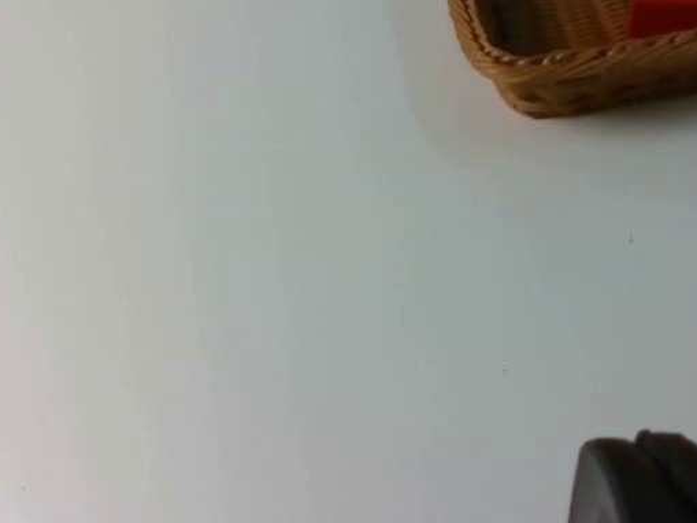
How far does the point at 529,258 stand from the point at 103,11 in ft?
1.314

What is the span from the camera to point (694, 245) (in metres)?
0.455

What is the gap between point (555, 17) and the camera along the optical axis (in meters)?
0.562

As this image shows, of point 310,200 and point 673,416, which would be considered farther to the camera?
point 310,200

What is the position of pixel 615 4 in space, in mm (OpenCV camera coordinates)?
(175, -168, 560)

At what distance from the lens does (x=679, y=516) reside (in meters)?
0.096

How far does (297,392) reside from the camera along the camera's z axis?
0.440m

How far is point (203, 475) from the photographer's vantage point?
42.1 cm

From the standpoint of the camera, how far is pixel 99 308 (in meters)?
0.490

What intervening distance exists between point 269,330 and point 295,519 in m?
0.107

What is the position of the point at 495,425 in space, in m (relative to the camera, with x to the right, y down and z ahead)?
(0.071, 0.080, 0.413)

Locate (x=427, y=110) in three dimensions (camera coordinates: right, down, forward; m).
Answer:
(0.051, -0.098, 0.542)

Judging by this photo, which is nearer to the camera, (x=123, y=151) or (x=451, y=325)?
(x=451, y=325)

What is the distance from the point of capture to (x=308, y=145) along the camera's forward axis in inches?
21.26

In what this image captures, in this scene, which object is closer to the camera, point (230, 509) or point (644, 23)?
point (230, 509)

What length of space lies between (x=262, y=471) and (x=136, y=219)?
0.193 metres

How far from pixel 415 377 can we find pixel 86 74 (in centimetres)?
35.3

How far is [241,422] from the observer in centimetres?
43.4

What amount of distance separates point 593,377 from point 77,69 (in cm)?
43.0

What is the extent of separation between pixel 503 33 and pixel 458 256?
0.582ft

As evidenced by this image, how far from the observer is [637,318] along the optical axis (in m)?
0.436
